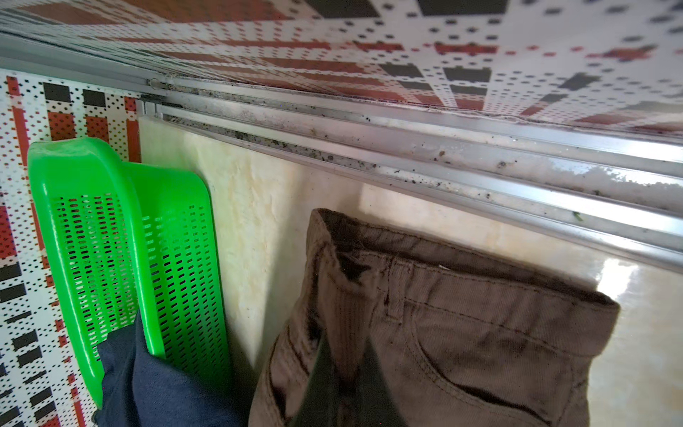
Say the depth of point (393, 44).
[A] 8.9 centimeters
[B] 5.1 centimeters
[A] 8.9 centimeters
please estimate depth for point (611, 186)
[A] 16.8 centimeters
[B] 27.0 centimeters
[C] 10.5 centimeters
[A] 16.8 centimeters
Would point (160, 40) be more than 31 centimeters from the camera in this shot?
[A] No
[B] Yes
[A] No
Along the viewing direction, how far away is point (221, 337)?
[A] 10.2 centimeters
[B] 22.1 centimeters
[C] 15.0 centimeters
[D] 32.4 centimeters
[D] 32.4 centimeters
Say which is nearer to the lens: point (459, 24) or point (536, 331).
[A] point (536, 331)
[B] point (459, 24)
[B] point (459, 24)
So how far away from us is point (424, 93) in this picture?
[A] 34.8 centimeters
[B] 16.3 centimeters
[B] 16.3 centimeters
